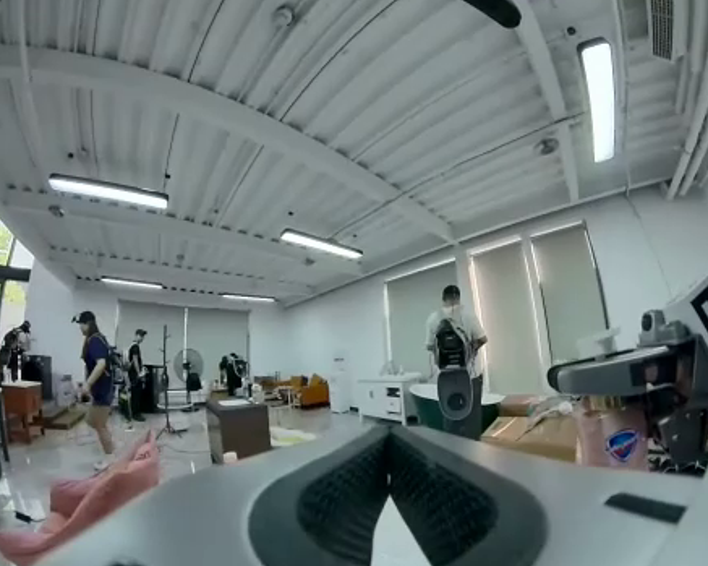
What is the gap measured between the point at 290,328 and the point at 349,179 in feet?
15.669

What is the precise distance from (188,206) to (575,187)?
14.063 ft

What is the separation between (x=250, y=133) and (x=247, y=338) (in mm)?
4851

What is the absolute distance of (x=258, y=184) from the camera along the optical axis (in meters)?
2.421

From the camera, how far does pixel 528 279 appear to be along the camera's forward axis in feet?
9.142

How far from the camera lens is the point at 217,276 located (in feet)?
15.005

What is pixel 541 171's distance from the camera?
2097 mm

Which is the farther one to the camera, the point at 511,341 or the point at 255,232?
the point at 255,232

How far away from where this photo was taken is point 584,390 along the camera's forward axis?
5.27 inches

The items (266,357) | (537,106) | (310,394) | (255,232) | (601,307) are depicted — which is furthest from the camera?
(266,357)

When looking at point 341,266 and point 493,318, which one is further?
point 341,266

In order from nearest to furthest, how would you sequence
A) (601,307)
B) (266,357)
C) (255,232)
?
(601,307) < (255,232) < (266,357)

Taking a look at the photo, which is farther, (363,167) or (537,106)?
(363,167)

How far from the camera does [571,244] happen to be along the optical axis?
2441 millimetres

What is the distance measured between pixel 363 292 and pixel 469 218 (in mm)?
2491

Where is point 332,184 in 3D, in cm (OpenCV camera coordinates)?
(-23.0, -103.1, 251.9)

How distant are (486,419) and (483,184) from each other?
2575 mm

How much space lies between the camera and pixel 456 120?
1.699m

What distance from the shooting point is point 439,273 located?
149.54 inches

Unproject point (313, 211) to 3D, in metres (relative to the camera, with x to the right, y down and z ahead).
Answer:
(-0.498, -0.871, 2.988)

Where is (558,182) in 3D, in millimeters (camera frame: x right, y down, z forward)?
(2315, -1254, 2218)

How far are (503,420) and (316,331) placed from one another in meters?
4.502

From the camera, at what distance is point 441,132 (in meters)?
1.828
